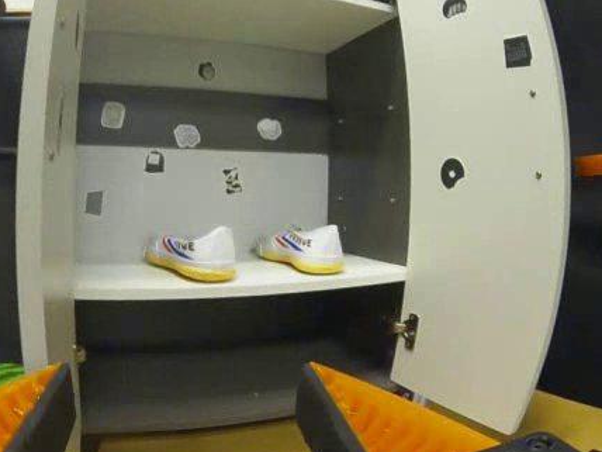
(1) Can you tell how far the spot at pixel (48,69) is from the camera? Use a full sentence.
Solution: Seen from the camera, the spot at pixel (48,69) lies at a depth of 196 millimetres.
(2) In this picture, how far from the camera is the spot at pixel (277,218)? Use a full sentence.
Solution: In camera coordinates, the spot at pixel (277,218) has a depth of 820 millimetres.
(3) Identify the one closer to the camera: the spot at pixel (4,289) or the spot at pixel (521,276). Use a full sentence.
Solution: Comparing how far the spot at pixel (4,289) and the spot at pixel (521,276) are from the camera, the nearer is the spot at pixel (521,276).
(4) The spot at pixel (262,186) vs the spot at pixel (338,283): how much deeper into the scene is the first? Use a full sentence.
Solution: The spot at pixel (262,186) sits deeper in the scene than the spot at pixel (338,283), by 222 millimetres.
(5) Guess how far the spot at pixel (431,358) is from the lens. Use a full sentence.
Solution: The z-distance from the camera to the spot at pixel (431,358) is 557 millimetres.
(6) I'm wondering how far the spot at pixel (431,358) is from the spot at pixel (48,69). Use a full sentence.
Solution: The distance from the spot at pixel (48,69) to the spot at pixel (431,358) is 557 millimetres.
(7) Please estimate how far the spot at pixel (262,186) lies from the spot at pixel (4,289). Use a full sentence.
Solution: The vector from the spot at pixel (262,186) to the spot at pixel (4,289) has a length of 681 millimetres.
